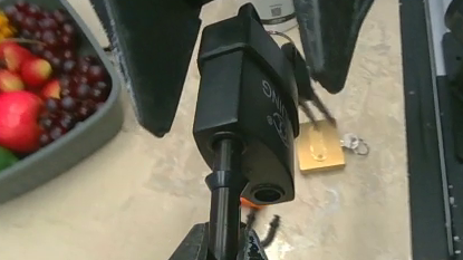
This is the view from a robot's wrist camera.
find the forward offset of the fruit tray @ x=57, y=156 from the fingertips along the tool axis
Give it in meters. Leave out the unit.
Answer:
0.264
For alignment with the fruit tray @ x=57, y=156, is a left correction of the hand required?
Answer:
Yes.
